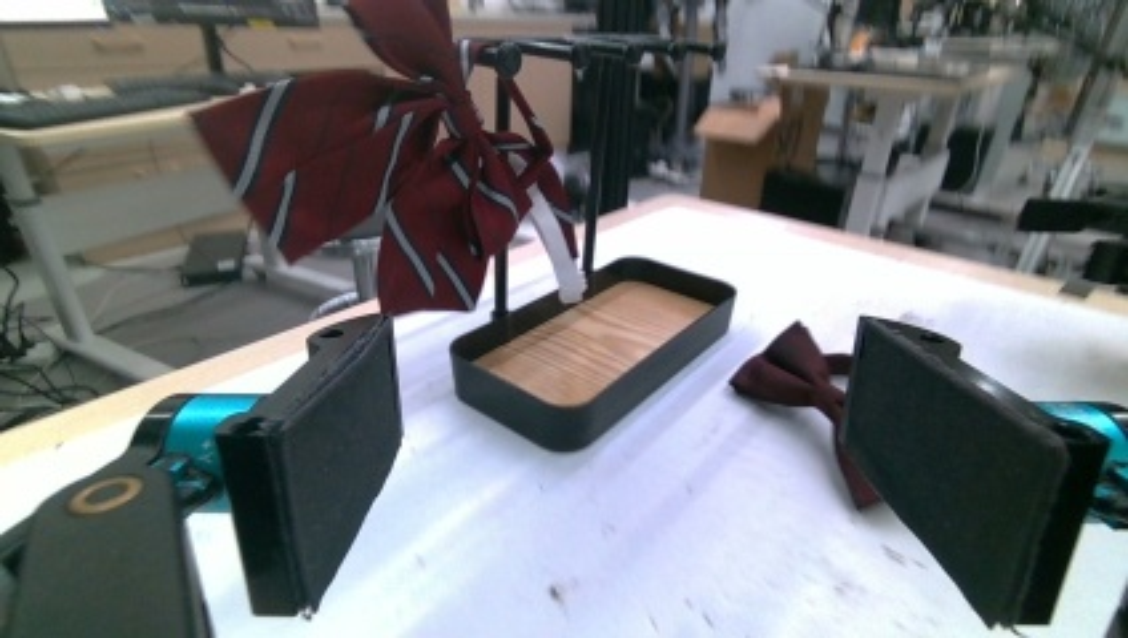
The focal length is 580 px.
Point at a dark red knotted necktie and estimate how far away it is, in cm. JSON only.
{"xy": [333, 158], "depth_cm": 21.4}
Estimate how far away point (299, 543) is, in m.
0.065
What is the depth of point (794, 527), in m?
0.258
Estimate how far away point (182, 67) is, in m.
2.050
